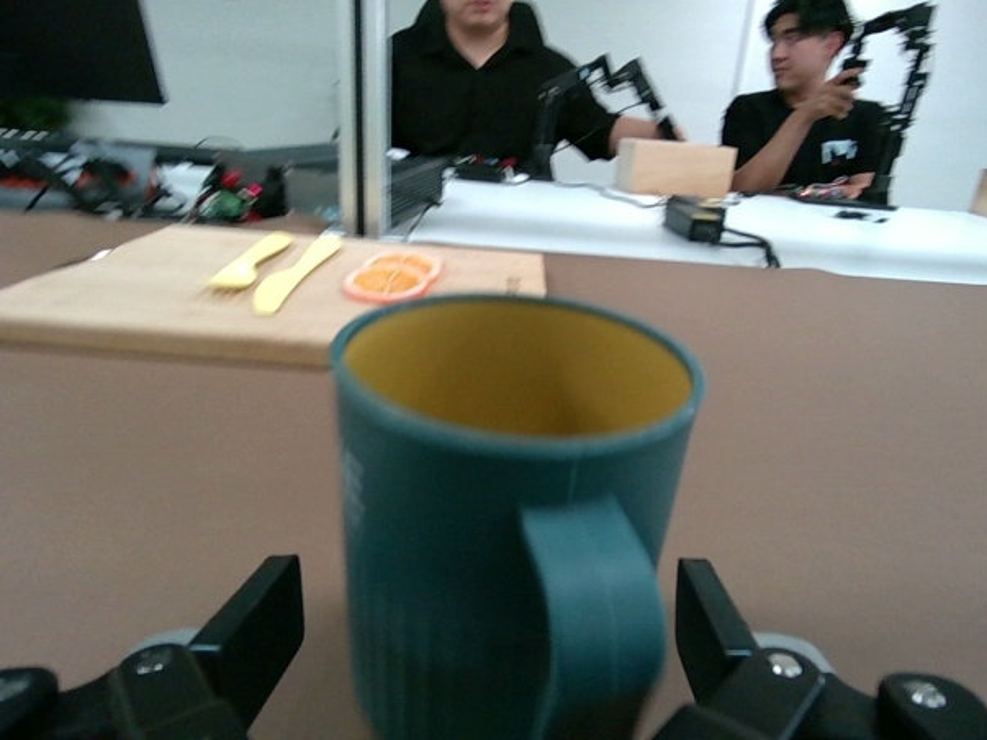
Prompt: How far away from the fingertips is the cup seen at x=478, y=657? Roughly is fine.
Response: 5 centimeters.

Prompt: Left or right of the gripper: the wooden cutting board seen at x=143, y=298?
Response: Left.

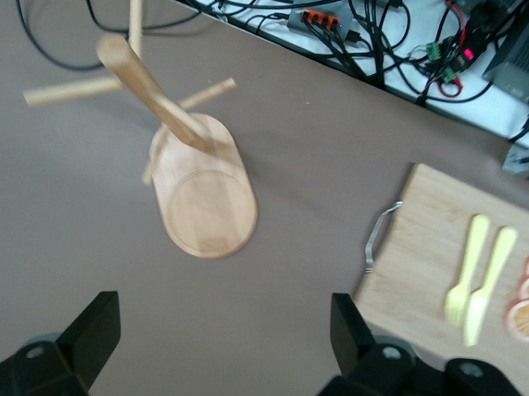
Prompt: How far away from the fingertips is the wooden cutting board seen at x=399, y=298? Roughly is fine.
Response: 42 centimeters.

